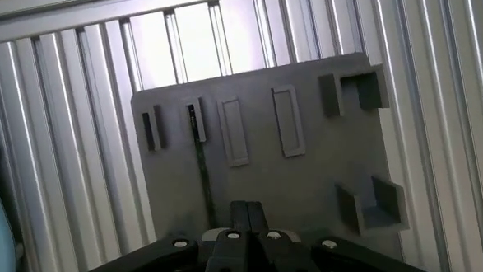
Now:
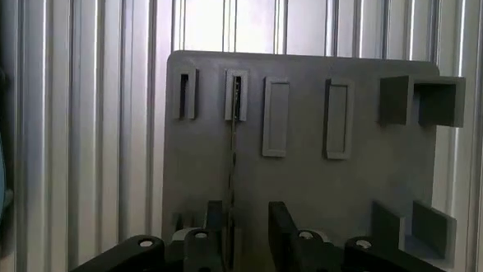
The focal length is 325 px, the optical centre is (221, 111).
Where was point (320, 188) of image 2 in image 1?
[287, 183]
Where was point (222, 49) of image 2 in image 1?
[176, 82]
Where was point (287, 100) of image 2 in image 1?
[240, 115]
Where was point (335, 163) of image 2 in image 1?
[294, 159]
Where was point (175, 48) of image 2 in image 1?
[137, 89]
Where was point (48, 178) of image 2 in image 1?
[52, 226]
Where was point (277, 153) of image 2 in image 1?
[241, 162]
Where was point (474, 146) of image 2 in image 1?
[415, 116]
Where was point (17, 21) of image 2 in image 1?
out of view
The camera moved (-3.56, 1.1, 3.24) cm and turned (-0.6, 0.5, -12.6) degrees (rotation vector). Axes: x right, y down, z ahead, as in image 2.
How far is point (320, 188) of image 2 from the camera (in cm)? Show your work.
Match in image 1: (287, 183)
Lens distortion: small
With the camera's turn undone = (287, 183) rotated by (0.6, -0.5, 12.6) degrees = (267, 192)
Shift in x = 267 - 320 = -53 px
Pixels from centre = 267 - 221 = 46 px
Depth = (focal length * move right - pixels from centre * move ahead) / shift = (325 * (-3.56) - 46 * 3.24) / (-53) = (-1157 - 149.04) / (-53) = -1306.04 / (-53) = 24.6 cm
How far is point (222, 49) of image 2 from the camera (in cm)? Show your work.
Match in image 1: (176, 82)
Lens distortion: small
With the camera's turn undone = (176, 82) rotated by (0.6, -0.5, 12.6) degrees = (181, 69)
Shift in x = 181 - 222 = -41 px
Pixels from centre = 181 - 221 = -40 px
Depth = (focal length * move right - pixels from centre * move ahead) / shift = (325 * (-3.56) - (-40) * 3.24) / (-41) = (-1157 - (-129.6)) / (-41) = -1027.4 / (-41) = 25.1 cm
